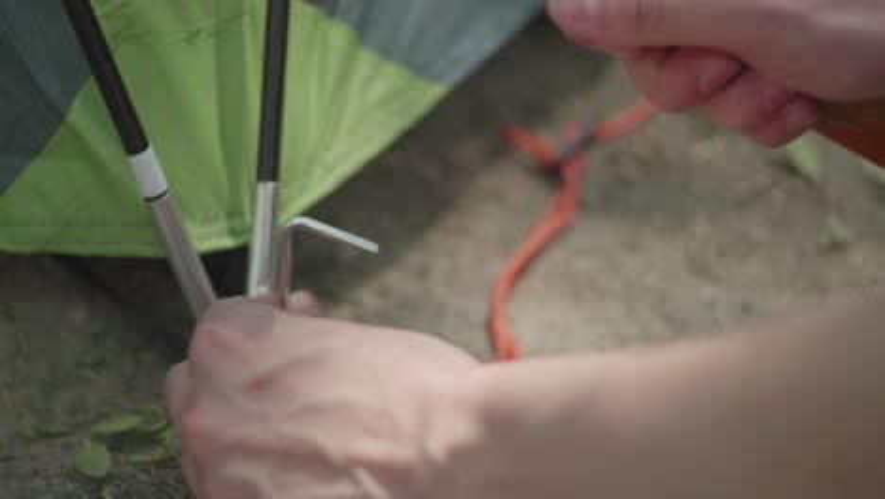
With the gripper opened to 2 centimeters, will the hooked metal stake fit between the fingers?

no

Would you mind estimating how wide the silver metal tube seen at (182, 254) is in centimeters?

about 1.0 centimeters

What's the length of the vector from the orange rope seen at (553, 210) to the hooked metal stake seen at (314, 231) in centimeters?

about 26.4 centimeters

